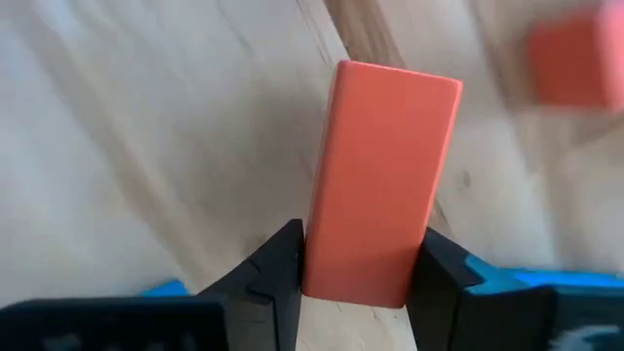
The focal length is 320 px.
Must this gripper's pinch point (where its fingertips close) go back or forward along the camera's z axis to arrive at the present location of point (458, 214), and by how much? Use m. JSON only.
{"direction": "forward", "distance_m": 0.020}

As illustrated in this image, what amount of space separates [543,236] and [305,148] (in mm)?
106

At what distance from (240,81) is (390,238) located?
0.08 meters

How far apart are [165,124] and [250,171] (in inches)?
1.45

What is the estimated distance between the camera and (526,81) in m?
0.12

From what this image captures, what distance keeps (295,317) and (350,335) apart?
0.07m

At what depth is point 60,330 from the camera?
0.121 ft

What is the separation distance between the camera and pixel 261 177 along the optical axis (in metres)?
0.13

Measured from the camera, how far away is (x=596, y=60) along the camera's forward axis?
8.9 centimetres

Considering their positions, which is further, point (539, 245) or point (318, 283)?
point (539, 245)

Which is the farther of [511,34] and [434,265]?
[511,34]

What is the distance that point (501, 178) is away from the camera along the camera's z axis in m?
0.13

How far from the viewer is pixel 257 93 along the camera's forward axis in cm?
11.9

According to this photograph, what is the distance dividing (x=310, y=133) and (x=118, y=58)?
76 millimetres

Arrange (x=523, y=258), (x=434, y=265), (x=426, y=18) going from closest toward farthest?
(x=434, y=265), (x=426, y=18), (x=523, y=258)

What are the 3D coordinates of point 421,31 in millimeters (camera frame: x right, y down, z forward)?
(38, -53, 115)

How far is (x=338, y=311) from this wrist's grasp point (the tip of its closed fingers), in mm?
51

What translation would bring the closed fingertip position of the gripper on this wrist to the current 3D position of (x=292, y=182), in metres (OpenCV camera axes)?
(-0.021, -0.016, 0.017)

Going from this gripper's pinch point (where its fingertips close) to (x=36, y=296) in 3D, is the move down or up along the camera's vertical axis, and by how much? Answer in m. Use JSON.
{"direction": "down", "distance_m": 0.034}

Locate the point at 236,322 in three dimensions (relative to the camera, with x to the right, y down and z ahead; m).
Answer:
(-0.011, 0.020, 0.044)

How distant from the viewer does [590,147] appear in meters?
0.12

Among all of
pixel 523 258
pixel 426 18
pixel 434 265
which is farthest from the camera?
pixel 523 258

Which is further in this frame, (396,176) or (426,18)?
(426,18)

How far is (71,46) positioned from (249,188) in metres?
0.08

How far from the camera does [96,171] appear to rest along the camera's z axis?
12.5 cm

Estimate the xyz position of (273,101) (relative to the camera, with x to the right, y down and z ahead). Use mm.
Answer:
(-17, -28, 120)

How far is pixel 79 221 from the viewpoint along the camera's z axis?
0.13 metres
